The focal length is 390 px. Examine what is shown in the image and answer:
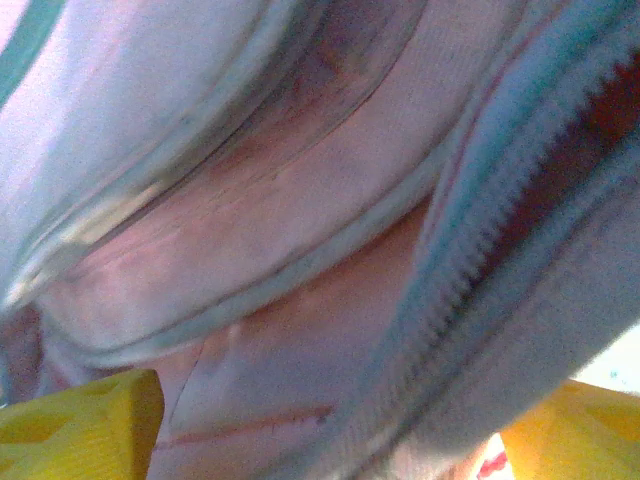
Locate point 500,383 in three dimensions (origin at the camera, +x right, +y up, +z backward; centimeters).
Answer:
(3.2, -2.5, -7.0)

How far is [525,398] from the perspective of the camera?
0.07m

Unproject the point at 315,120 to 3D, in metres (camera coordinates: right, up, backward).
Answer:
(-0.002, 0.040, -0.128)

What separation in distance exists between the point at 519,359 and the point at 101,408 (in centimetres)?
7.6

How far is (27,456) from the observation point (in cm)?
5.8

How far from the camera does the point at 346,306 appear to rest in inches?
4.61

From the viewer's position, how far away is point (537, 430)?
0.250 feet

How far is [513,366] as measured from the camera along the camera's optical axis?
6.9 cm

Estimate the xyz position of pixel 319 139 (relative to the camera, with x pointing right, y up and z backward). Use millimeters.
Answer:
(-1, 34, -129)

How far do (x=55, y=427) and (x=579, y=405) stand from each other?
9.6 centimetres

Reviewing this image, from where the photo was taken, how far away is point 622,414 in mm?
71

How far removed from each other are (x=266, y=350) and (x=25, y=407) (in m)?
0.06

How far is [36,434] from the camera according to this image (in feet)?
0.24

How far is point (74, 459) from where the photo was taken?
6.4cm

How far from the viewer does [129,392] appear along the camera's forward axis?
80 millimetres

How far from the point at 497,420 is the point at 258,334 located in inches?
3.02

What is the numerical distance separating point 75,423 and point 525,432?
8.6 centimetres
